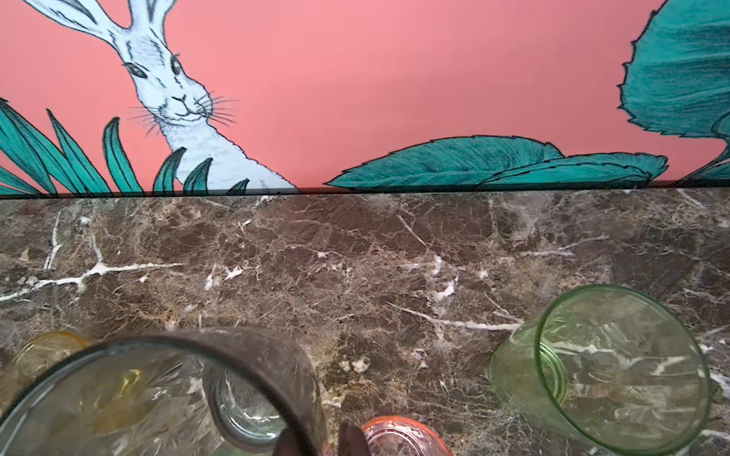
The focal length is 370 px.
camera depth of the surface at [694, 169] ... 414 mm.
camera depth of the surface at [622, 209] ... 403 mm.
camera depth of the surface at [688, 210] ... 402 mm.
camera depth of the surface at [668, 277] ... 378 mm.
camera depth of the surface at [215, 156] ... 381 mm.
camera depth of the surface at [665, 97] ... 329 mm.
